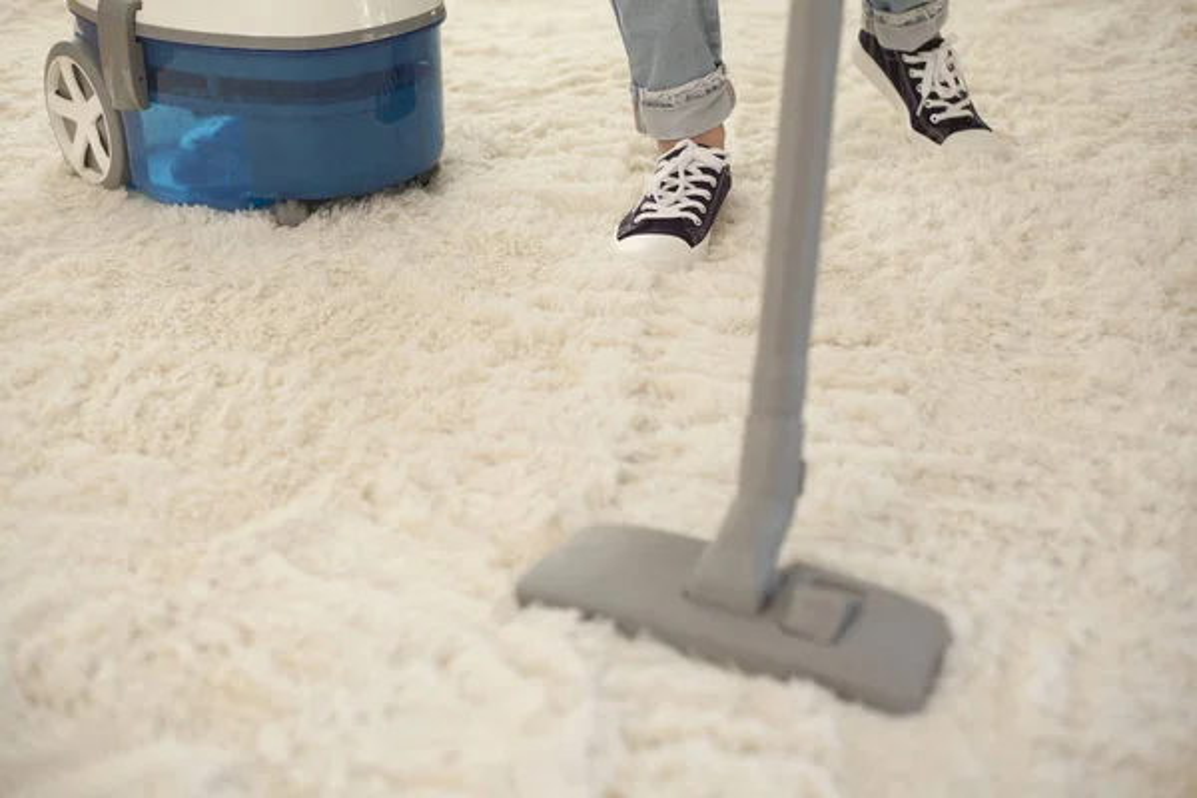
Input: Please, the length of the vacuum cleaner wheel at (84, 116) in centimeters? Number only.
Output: 17
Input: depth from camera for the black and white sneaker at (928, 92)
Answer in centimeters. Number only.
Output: 218
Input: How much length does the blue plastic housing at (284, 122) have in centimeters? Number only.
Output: 32
